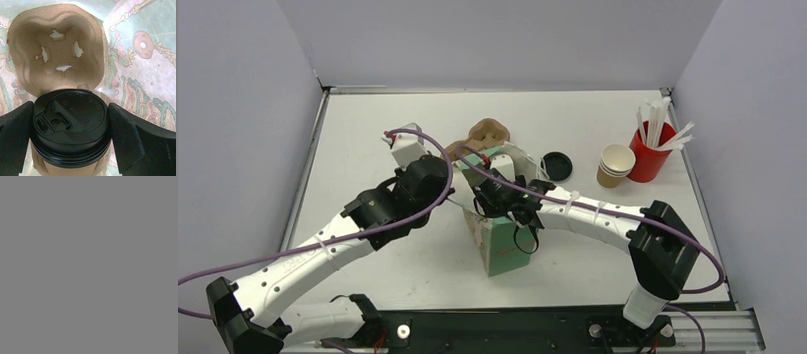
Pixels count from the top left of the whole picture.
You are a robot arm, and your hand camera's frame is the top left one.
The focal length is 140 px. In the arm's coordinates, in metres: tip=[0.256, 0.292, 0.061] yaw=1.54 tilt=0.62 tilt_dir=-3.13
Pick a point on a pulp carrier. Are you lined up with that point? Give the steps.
Pulp carrier: at (56, 44)
Spot straight below the gripper: (70, 105)
Offset right in the image: about -0.016 m
Offset up in the image: about 0.063 m
Image right, in the arm's axes = (cos(yaw), sin(yaw)) = (cos(1.54), sin(1.54)) = (0.031, 1.000)
Image up, in the arm's axes = (-sin(yaw), cos(yaw)) = (-1.000, 0.031)
Move = offset right * image right + offset up * image up = -0.016 * (0.031, 1.000) + 0.063 * (-1.000, 0.031) = (-0.063, -0.014) m
Goal = tip + move = (0.256, 0.292) + (-0.063, -0.014) = (0.193, 0.278) m
Distance to move = sqrt((-0.063)^2 + (-0.014)^2) = 0.065 m
Lined up (within 0.02 m)? 0.065 >= 0.02, so no
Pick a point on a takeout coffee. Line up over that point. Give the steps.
Takeout coffee: at (69, 122)
Spot straight below the gripper: (70, 105)
Offset right in the image: about 0.000 m
Offset up in the image: about -0.003 m
Image right, in the arm's axes = (cos(yaw), sin(yaw)) = (cos(1.54), sin(1.54)) = (0.031, 1.000)
Image up, in the arm's axes = (-sin(yaw), cos(yaw)) = (-1.000, 0.031)
Move = offset right * image right + offset up * image up = 0.000 * (0.031, 1.000) + (-0.003) * (-1.000, 0.031) = (0.003, 0.000) m
Goal = tip + move = (0.256, 0.292) + (0.003, 0.000) = (0.259, 0.292) m
Distance to move = sqrt(0.003^2 + 0.000^2) = 0.003 m
Lined up already (within 0.02 m)? 0.003 < 0.02, so yes
